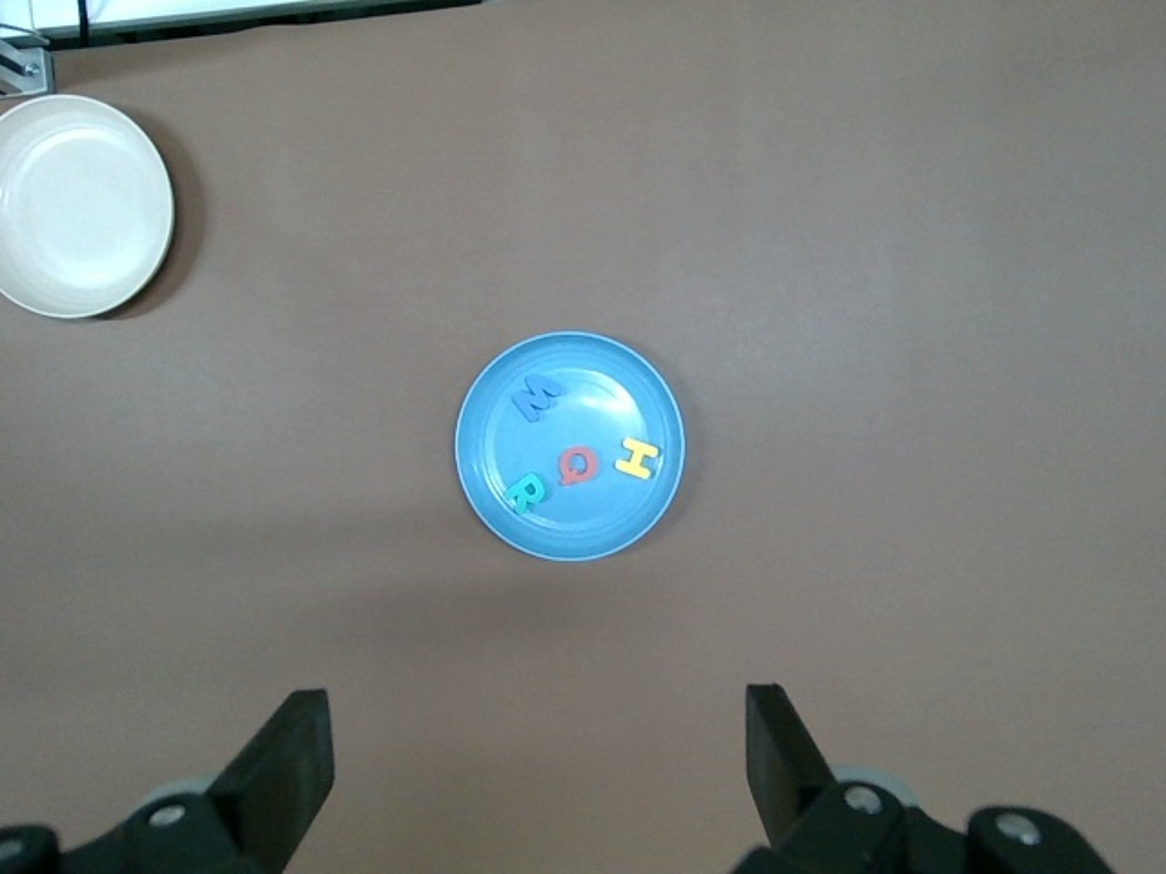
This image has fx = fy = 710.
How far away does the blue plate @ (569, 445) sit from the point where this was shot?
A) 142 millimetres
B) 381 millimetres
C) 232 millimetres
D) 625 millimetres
D
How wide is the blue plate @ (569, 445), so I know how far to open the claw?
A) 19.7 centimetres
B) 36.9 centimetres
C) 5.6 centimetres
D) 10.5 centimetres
A
